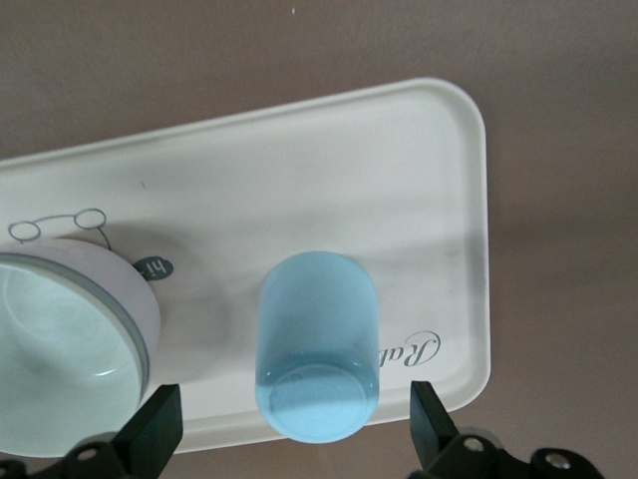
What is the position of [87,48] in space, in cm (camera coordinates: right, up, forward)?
(-11.7, 9.7, 19.0)

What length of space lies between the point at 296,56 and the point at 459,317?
0.185m

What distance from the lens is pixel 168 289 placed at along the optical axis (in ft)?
0.788

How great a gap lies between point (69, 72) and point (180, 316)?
14.9 cm

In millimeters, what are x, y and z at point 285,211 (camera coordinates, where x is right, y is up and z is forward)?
(-21, 19, 223)

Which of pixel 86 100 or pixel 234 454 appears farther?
pixel 234 454

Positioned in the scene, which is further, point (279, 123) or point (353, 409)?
point (279, 123)

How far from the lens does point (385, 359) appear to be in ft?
0.864

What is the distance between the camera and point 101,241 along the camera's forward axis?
0.747 feet

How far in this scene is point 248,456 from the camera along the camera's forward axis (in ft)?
0.978

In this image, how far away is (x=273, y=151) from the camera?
210 mm

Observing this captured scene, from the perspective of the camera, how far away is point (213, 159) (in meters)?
0.211

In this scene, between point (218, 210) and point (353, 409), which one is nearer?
point (353, 409)

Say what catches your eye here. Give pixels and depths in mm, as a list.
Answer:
- light blue cup (319, 344): 166 mm
- pale bowl (62, 350): 238 mm

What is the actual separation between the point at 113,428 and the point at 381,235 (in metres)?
0.188

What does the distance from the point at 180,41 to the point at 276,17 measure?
0.160 feet

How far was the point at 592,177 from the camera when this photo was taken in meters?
0.220

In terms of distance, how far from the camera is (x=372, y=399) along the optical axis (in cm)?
16.9
